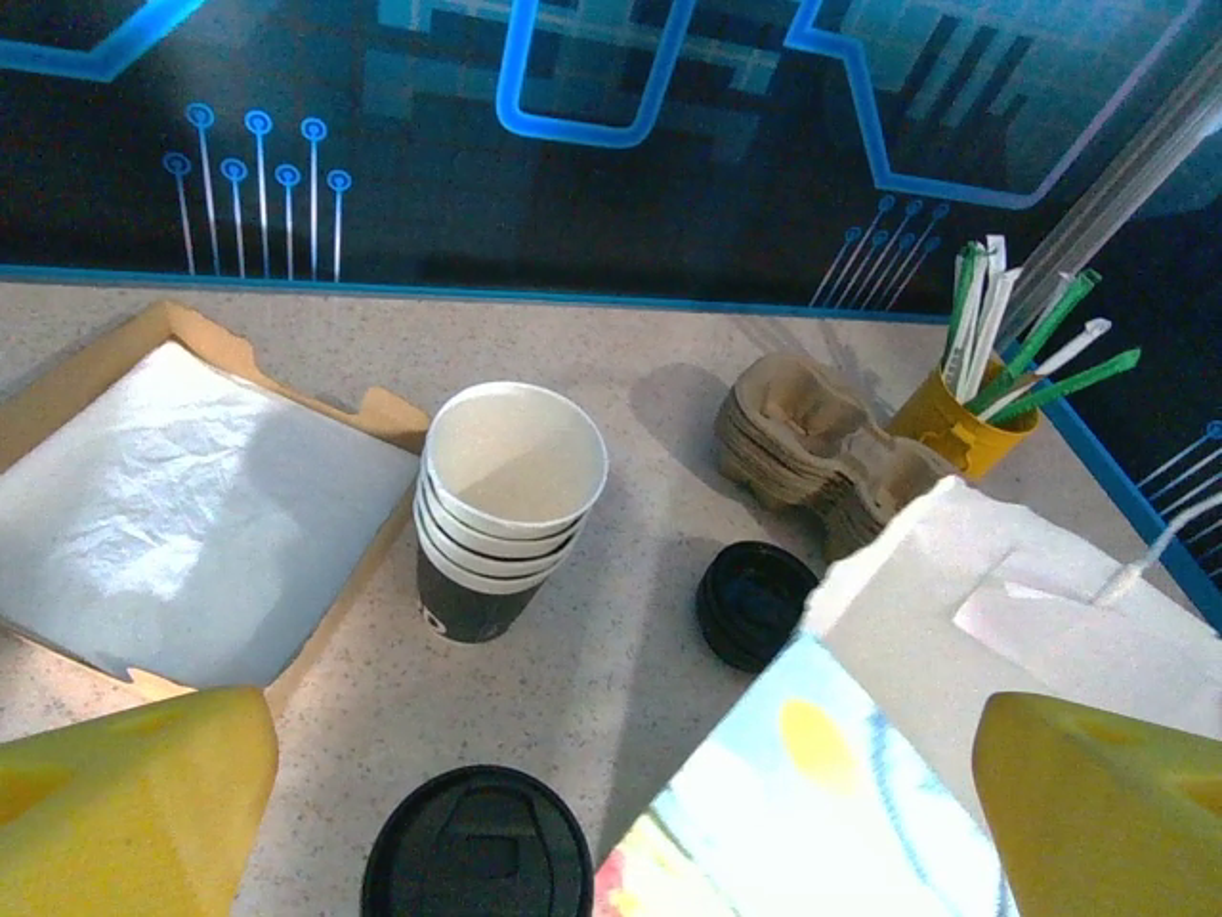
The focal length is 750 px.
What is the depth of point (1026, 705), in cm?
8.4
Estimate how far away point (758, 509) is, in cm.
60.2
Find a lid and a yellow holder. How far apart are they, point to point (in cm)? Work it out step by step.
Lid: at (482, 841), depth ≈ 28.3 cm
Yellow holder: at (930, 419), depth ≈ 60.3 cm
Difference across the image ≈ 35.7 cm
Depth difference = 60.3 - 28.3 = 32.0 cm
Straight-line distance = sqrt(difference across the image^2 + depth difference^2) = sqrt(35.7^2 + 32.0^2) = 47.9 cm
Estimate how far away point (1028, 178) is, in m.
0.770
